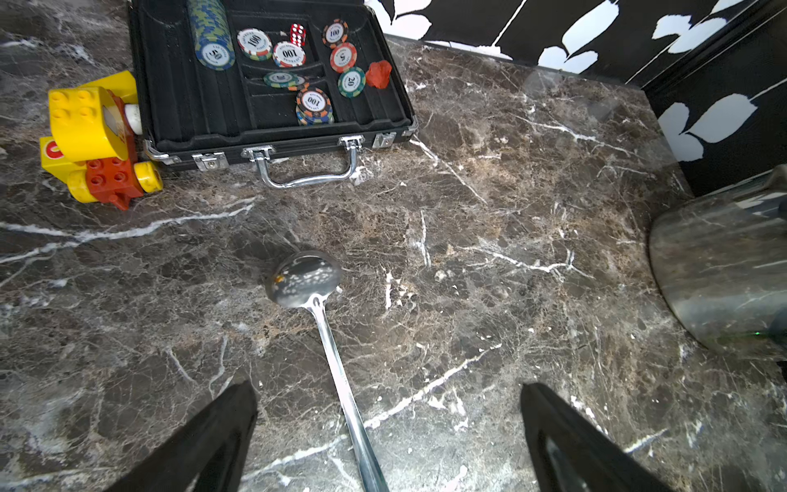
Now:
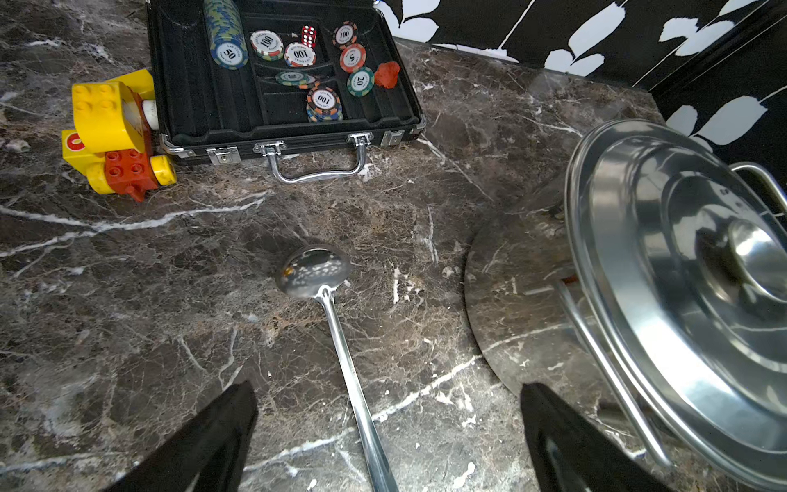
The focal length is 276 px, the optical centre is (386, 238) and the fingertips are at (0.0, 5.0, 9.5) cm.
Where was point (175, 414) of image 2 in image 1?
[165, 427]
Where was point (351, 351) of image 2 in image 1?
[343, 358]
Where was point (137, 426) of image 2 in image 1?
[126, 440]
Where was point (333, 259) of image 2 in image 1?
[323, 266]
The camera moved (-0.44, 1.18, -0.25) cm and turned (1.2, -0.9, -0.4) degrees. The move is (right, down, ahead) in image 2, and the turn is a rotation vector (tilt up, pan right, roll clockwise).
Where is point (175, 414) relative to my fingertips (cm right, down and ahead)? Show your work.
In image 1: (165, 427)
Lens distortion: small, but non-square pixels can throw off triangulation
Depth by eye ≈ 22.7 cm
Right of the camera ≈ -17.4 cm
Down from the camera ≈ 13.6 cm
From the fingertips = (right, down, depth) − fingertips = (-17.4, 13.6, 22.7) − (0.0, 5.0, 9.5) = (-17.4, 8.6, 13.2) cm
Between the fingers? no
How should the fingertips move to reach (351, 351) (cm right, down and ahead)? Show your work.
In image 1: (343, 358)
Lens distortion: small
Corrected for the turn = (343, 358) rotated by (-1.2, 0.9, 0.4) degrees = (346, 364)
Disparity in y = 364 − 351 = 13 px
Pixels from centre = 364 − 238 = 126 px
Depth = (focal length × move down − pixels from centre × move ahead) / disparity = (276 × 1.18 − 126 × (-0.25)) / 13 = (325.68 − (-31.5)) / 13 = 357.18 / 13 = 27.5 cm
Right of the camera ≈ -3.5 cm
Down from the camera ≈ 10.5 cm
From the fingertips = (right, down, depth) − fingertips = (-3.5, 10.5, 27.5) − (0.0, 5.0, 9.5) = (-3.5, 5.5, 18.0) cm
Between the fingers? no
